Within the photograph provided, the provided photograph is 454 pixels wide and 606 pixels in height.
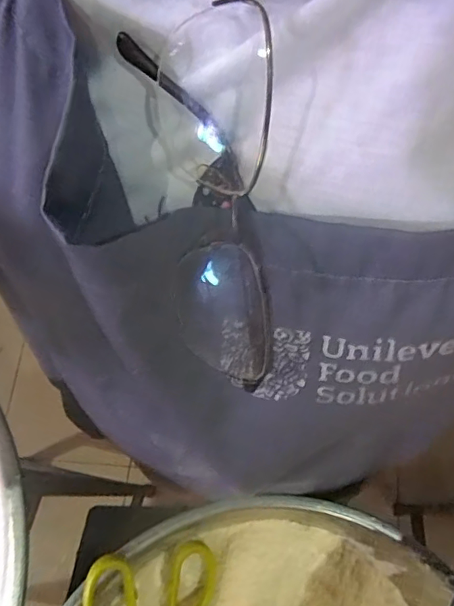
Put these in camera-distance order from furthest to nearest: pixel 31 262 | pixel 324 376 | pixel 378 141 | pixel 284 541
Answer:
pixel 284 541, pixel 31 262, pixel 324 376, pixel 378 141

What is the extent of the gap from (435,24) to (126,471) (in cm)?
114.4

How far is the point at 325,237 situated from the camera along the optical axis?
178 mm

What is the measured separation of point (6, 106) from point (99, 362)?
12.2 cm

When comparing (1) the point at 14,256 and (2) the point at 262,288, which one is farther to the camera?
(1) the point at 14,256

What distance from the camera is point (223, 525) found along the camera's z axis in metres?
0.356

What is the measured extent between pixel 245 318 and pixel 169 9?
0.350 ft

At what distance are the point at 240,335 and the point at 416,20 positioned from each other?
120mm

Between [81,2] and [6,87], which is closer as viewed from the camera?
[81,2]

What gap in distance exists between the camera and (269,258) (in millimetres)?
186

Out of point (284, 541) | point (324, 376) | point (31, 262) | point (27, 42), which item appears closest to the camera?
point (27, 42)

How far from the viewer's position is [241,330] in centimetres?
20.4

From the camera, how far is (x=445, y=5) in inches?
5.38

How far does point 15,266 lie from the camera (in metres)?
0.234

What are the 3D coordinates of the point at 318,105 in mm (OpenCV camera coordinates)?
(29, -62, 162)

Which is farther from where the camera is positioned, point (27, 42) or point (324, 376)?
point (324, 376)

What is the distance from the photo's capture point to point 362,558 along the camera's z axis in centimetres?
36.2

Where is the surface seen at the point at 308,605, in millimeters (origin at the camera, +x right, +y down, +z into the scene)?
(56, 208, 356)

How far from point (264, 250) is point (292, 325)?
0.031 m

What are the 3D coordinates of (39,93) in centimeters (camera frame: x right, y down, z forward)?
(-6.3, -7.1, 18.0)

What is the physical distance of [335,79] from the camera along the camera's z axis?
159 millimetres

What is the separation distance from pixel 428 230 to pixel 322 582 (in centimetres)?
29.1

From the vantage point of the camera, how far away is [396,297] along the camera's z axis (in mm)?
180
